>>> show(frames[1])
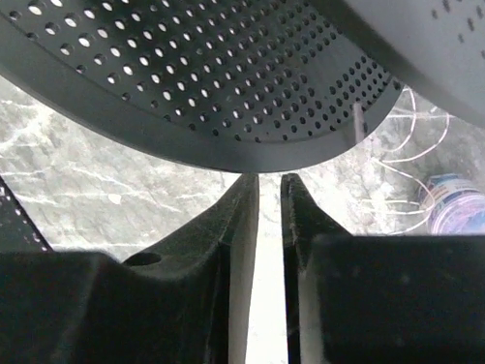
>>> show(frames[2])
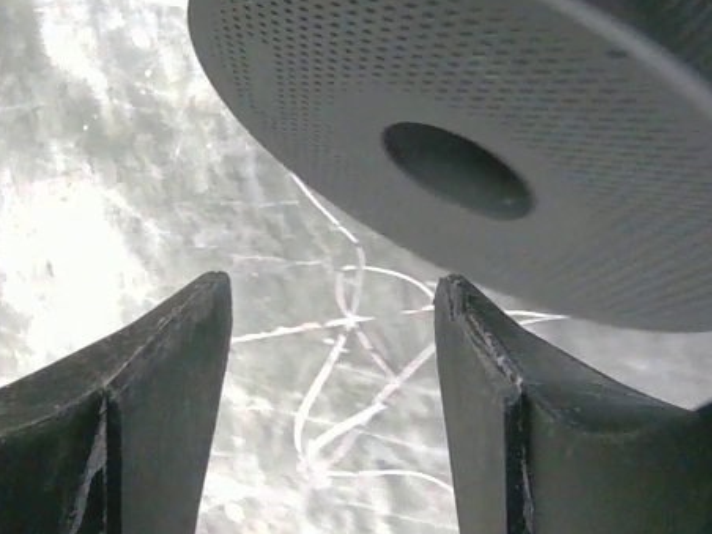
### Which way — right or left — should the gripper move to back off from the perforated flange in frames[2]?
left

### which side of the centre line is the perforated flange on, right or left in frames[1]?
left

